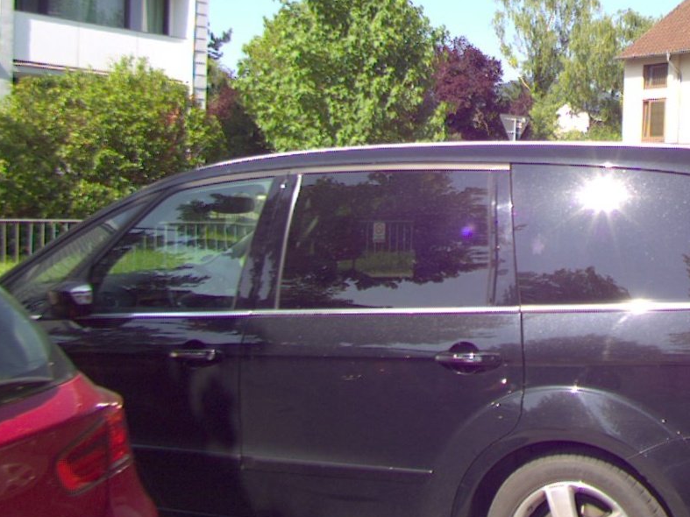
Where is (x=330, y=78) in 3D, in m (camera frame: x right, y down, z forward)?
(-0.25, -3.38, 17.23)

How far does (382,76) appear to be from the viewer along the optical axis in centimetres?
1592

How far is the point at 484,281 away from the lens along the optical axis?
9.99 ft

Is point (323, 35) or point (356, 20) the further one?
point (323, 35)

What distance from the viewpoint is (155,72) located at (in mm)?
20369

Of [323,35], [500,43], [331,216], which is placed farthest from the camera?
[500,43]

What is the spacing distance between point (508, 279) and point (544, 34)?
169 feet

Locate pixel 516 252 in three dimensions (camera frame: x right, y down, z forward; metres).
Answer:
(0.60, -0.02, 2.99)

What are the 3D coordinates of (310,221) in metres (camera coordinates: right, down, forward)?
(-0.12, -0.14, 3.46)

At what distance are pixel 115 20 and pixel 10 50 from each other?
3.04m

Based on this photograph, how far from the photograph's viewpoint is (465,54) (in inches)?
1841

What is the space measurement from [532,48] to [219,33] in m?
18.4

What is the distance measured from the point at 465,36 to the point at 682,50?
1851 centimetres

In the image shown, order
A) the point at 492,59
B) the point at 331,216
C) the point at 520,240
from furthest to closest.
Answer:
the point at 492,59 → the point at 331,216 → the point at 520,240

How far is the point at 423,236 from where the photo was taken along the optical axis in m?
3.23

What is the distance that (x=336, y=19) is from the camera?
17090mm

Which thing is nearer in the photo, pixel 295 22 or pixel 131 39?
pixel 295 22

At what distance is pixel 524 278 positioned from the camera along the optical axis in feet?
9.54

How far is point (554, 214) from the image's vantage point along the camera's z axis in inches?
115

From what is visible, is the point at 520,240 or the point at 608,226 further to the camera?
the point at 520,240

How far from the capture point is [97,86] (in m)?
16.3

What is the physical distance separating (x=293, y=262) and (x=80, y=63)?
1716 centimetres

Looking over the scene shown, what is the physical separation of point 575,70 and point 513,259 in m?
49.6
